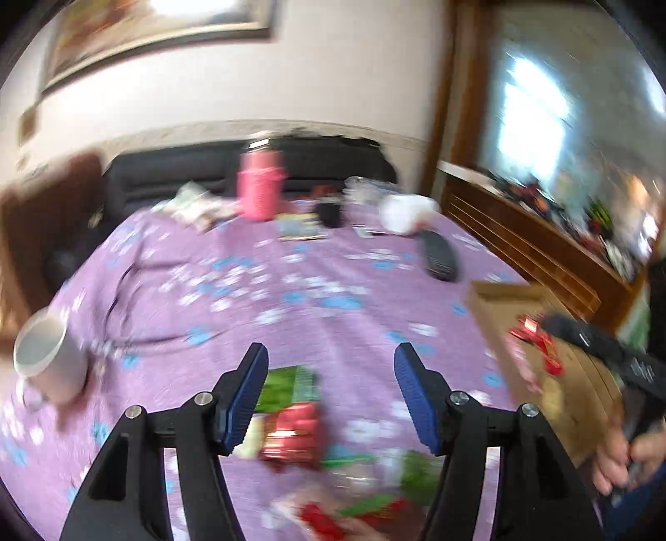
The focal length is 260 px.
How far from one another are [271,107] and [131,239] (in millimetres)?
1358

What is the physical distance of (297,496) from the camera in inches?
5.29

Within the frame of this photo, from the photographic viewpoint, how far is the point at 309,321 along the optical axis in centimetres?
29.0

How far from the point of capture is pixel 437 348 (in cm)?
27.8

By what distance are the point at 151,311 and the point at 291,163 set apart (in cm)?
129.6

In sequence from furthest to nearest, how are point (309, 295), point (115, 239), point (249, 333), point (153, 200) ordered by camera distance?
point (153, 200) → point (115, 239) → point (309, 295) → point (249, 333)

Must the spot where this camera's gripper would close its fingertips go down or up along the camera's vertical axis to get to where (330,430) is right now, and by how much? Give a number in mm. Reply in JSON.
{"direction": "down", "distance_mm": 91}

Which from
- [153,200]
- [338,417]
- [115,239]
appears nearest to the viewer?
[338,417]

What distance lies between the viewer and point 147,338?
22.8cm

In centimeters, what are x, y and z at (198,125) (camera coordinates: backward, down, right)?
(-121.8, -96.2, -82.3)

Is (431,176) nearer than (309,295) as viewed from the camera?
No

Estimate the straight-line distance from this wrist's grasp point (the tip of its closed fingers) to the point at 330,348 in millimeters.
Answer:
137

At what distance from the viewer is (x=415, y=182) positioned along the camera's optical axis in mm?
1813

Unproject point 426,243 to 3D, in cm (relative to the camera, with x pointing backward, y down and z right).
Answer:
(-45.0, -6.8, 17.7)

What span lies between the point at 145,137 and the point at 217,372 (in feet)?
5.66

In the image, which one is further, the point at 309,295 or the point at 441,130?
the point at 441,130

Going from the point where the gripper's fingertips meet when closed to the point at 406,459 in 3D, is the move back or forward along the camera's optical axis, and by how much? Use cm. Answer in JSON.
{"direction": "forward", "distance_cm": 2.4}

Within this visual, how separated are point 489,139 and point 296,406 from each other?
5.584 feet

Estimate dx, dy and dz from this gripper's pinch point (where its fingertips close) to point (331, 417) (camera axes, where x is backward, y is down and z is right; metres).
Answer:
(-0.069, 0.084, 0.000)

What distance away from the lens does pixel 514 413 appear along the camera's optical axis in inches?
2.46

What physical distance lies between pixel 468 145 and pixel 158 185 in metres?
1.83

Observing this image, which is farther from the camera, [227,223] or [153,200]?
[153,200]

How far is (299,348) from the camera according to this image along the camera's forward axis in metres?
0.26

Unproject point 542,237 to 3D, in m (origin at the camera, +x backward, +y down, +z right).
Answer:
(-0.761, -0.172, 0.848)

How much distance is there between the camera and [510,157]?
1048 millimetres

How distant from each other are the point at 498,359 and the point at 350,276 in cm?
24.0

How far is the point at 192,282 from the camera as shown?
1.053 ft
